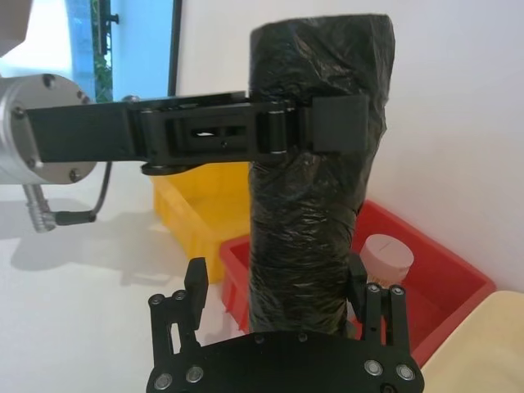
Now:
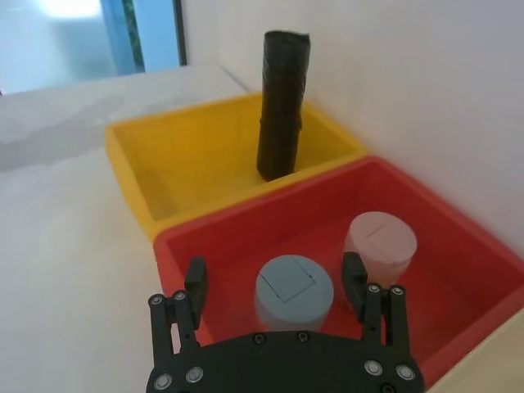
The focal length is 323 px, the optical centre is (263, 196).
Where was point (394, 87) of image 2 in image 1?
[378, 150]
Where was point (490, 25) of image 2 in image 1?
[446, 116]
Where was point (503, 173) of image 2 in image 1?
[458, 212]
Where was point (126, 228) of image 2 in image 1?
[162, 248]
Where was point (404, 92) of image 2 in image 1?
[386, 154]
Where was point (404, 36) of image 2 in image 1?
[387, 116]
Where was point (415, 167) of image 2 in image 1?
[394, 209]
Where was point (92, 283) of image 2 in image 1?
[140, 292]
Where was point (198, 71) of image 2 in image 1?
hidden
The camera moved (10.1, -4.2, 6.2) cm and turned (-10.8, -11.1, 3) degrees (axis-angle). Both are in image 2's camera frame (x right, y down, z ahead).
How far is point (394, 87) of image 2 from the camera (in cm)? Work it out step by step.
Same point in image 1: (378, 150)
Lens distortion: small
Without the rotation = (378, 150) rotated by (10.8, 11.1, -3) degrees = (458, 68)
Disparity in x = 458 - 394 = 64 px
Pixels from centre = 458 - 263 = 195 px
Depth = (focal length · move right - pixels from centre · move ahead) / disparity = (323 · 10.1 - 195 · 6.2) / 64 = (3262.3 - 1209) / 64 = 2053.3 / 64 = 32.1 cm
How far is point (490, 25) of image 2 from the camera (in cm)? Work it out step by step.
Same point in image 1: (446, 116)
Lens distortion: small
Without the rotation = (446, 116) rotated by (10.8, 11.1, -3) degrees = (553, 15)
Disparity in x = 553 - 490 = 63 px
Pixels from centre = 553 - 263 = 290 px
Depth = (focal length · move right - pixels from centre · move ahead) / disparity = (323 · 10.1 - 290 · 6.2) / 63 = (3262.3 - 1798) / 63 = 1464.3 / 63 = 23.2 cm
